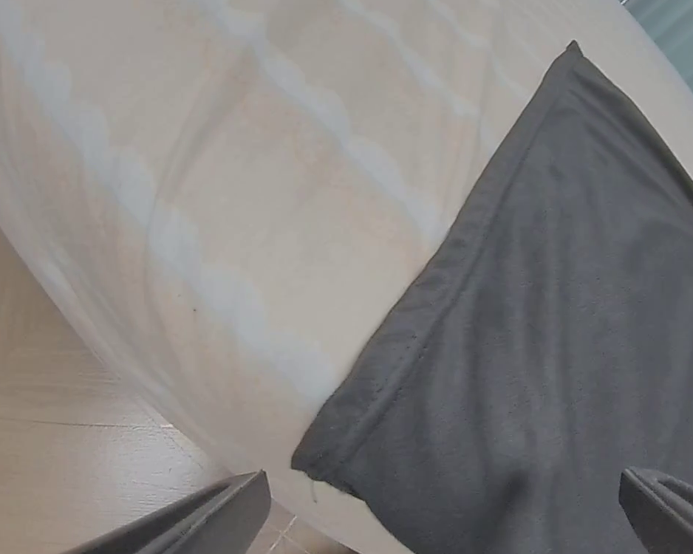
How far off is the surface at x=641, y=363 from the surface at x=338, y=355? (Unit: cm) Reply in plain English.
The distance is about 16.4 cm.
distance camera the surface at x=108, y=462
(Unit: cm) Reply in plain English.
About 40.7 cm.
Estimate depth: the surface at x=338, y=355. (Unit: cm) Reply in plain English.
Maybe 12.1 cm.
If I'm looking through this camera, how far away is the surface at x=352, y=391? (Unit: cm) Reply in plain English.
It's about 11.7 cm away.
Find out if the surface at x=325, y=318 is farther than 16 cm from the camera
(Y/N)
N.
